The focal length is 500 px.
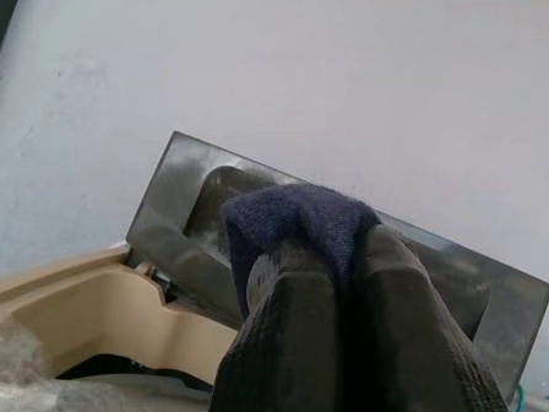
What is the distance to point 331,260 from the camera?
0.257 ft

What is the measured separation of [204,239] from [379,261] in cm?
43.5

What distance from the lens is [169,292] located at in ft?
1.72

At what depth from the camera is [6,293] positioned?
0.41 m

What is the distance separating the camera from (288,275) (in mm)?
69

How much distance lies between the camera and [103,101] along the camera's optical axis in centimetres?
71.6

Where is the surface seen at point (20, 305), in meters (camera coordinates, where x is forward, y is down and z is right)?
(0.418, 0.083, -0.211)

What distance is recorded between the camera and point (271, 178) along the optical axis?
0.49m

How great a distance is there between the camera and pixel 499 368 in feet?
1.38

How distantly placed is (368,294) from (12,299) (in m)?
0.43

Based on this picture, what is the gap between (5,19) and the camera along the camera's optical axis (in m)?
0.74

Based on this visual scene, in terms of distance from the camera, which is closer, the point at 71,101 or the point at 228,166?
the point at 228,166

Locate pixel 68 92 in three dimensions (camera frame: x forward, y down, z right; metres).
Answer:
(0.723, -0.161, -0.294)

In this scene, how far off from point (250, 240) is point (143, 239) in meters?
0.45

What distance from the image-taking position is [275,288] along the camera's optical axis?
0.223ft

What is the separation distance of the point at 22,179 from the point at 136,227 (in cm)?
30.5

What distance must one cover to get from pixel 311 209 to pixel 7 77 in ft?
2.56

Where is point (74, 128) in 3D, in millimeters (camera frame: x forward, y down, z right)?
(725, -111, -286)

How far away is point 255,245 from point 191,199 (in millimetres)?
434
